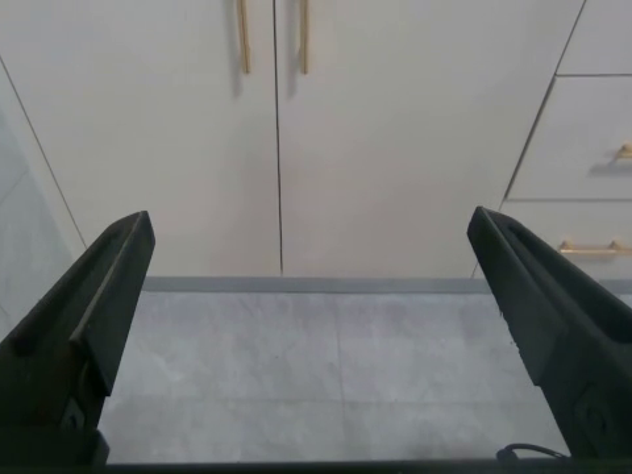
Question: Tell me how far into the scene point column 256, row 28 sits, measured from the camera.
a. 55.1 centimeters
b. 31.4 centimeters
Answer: a. 55.1 centimeters

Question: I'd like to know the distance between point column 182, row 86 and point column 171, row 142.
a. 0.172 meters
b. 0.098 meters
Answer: b. 0.098 meters

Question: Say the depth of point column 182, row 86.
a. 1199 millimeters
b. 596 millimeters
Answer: b. 596 millimeters

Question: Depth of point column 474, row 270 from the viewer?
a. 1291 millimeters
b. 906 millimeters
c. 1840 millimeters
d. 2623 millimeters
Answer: b. 906 millimeters

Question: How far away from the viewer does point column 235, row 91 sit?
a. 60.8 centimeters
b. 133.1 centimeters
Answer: a. 60.8 centimeters

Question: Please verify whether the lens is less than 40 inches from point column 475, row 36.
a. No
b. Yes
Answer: b. Yes

